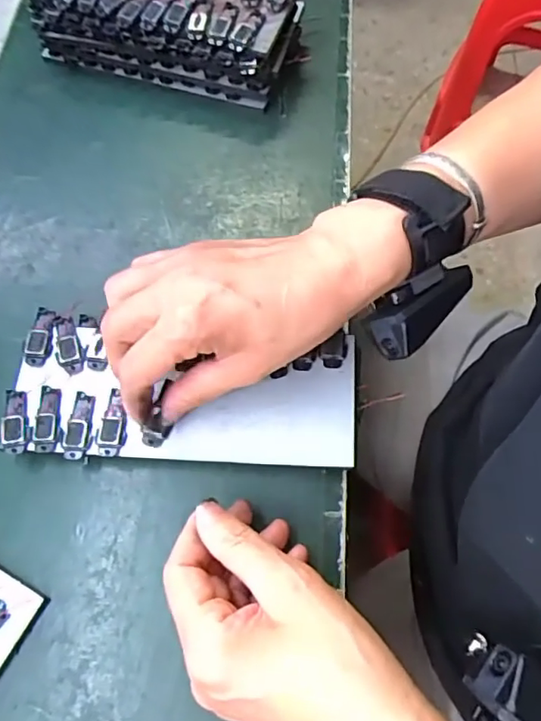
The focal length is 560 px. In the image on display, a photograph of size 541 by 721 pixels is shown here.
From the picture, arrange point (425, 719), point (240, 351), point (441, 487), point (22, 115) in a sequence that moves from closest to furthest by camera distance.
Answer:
1. point (425, 719)
2. point (240, 351)
3. point (441, 487)
4. point (22, 115)

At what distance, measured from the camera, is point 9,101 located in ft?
1.52

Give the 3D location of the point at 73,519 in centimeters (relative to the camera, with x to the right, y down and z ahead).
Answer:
(-11.2, 9.1, 32.2)

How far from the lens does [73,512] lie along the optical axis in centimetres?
32.3

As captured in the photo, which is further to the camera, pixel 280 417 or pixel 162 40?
pixel 162 40

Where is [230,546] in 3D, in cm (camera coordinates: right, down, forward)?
(-1.8, 8.6, 25.9)

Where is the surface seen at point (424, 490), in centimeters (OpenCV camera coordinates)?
(12.1, 10.2, 44.4)

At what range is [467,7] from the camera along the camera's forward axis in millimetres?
1545

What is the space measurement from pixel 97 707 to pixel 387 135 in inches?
52.26

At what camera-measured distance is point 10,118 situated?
0.45 meters

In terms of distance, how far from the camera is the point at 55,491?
1.074 feet

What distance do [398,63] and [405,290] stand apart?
1.33 metres

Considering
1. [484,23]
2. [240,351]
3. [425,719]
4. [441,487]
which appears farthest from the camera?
[484,23]

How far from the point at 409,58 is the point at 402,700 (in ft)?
4.98

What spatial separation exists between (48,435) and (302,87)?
0.33 m

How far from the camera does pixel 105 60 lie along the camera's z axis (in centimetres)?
45.3

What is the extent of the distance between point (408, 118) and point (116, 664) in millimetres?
1368

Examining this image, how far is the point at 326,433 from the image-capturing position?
0.32 meters

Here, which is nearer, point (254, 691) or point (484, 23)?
point (254, 691)

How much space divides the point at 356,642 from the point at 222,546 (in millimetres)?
71

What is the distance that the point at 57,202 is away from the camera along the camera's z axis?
0.41 m

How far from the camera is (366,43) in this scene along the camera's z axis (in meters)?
1.42

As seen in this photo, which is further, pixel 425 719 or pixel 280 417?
pixel 280 417
